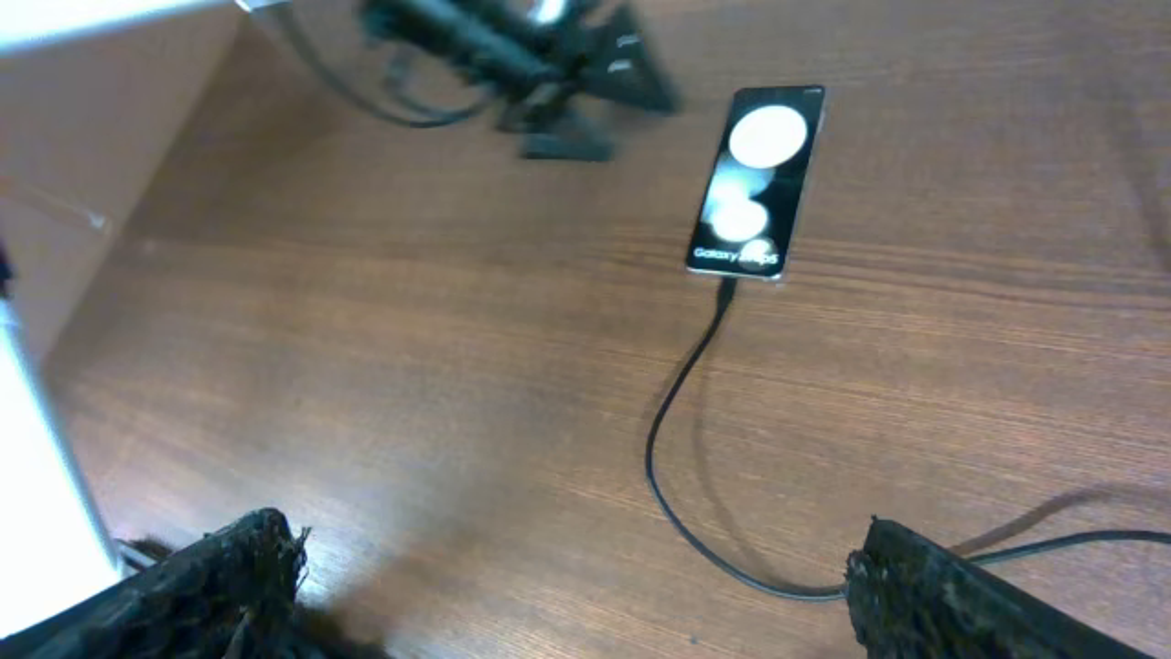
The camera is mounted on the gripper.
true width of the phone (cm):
7
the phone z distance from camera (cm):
43
